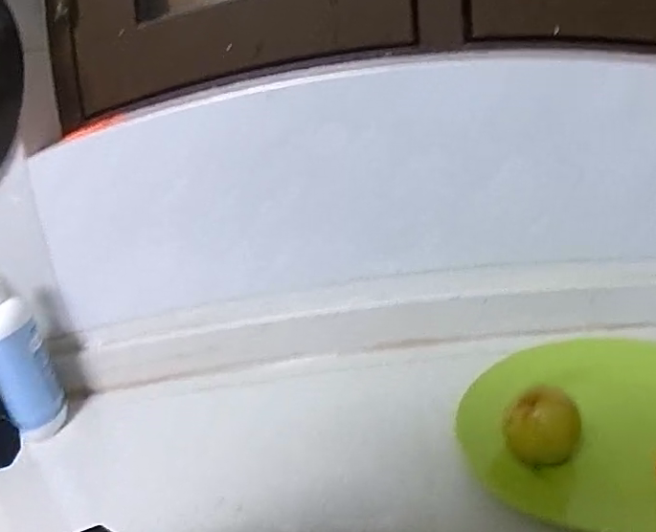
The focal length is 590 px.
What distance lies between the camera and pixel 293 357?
1.756ft

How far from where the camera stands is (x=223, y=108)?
0.485 meters

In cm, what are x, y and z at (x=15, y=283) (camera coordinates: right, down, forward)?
(-32.9, -0.8, 55.9)

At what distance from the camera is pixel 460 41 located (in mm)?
504

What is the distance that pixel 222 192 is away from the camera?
51.0cm

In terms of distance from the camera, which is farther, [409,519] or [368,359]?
[368,359]

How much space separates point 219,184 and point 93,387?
0.245 metres

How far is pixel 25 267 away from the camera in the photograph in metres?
0.554

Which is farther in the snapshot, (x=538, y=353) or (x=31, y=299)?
(x=31, y=299)

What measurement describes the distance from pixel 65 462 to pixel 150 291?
17.2cm

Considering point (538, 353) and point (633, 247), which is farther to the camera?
point (633, 247)

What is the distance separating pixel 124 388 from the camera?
1.856ft

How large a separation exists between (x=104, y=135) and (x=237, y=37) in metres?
0.144

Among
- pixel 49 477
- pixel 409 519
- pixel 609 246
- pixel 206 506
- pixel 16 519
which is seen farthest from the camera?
pixel 609 246

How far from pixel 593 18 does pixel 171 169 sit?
1.278ft

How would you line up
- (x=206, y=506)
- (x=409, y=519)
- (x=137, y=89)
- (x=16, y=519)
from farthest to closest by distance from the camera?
(x=137, y=89) > (x=16, y=519) > (x=206, y=506) > (x=409, y=519)

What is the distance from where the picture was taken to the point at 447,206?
49.1 centimetres

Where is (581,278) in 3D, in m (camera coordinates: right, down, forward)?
(0.221, 0.006, 0.487)

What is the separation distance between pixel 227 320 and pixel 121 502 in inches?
7.86

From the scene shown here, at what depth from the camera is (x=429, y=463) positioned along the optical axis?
0.362m

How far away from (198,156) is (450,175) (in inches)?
8.41

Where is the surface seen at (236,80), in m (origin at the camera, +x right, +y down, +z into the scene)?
(-0.092, -0.173, 0.528)

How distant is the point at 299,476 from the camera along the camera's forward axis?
1.239 ft
